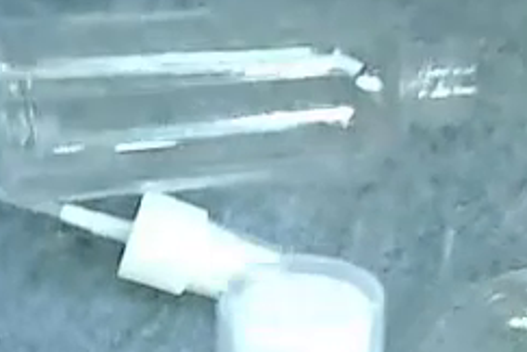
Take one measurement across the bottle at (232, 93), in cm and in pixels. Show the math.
Actual span ≈ 4.2 cm
Edge pixels: (229, 17), (237, 182)
Span in the image = √((237 - 229)² + (182 - 17)²) = 165 px
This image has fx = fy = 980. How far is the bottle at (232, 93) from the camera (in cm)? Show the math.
Depth = focal length × actual span / span in the image = 980 × 4.2 / 165 = 24.9 cm
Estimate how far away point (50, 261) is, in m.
0.254
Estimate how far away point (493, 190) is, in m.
0.264
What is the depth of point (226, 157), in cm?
25.6
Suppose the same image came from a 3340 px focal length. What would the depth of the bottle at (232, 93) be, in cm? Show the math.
Depth = focal length × actual span / span in the image = 3340 × 4.2 / 165 = 85.0 cm
